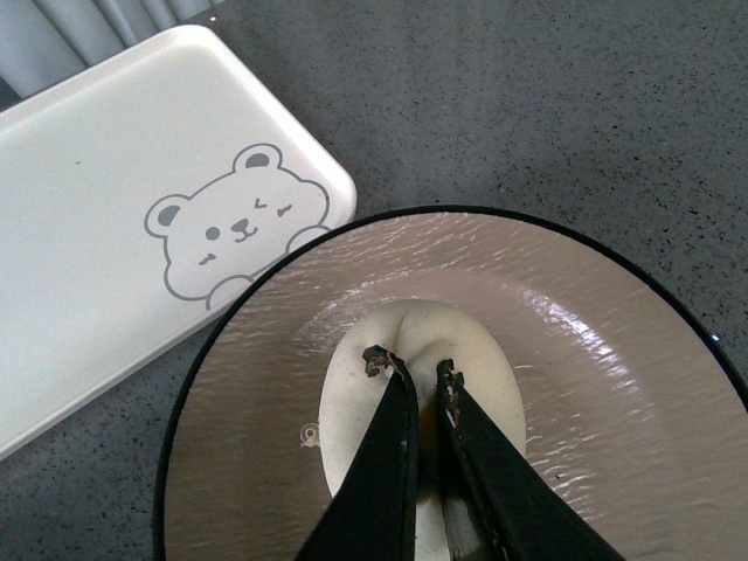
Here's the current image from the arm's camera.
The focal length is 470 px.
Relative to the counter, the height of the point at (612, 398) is 4 centimeters.
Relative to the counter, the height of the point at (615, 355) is 4 centimeters.
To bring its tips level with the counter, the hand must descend 13 centimeters.
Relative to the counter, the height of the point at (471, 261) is 4 centimeters.
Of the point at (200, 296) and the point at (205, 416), the point at (205, 416) is higher.
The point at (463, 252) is 5 centimeters above the counter.
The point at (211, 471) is 5 centimeters above the counter.
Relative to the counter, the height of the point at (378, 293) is 4 centimeters.
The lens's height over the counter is 23 centimeters.
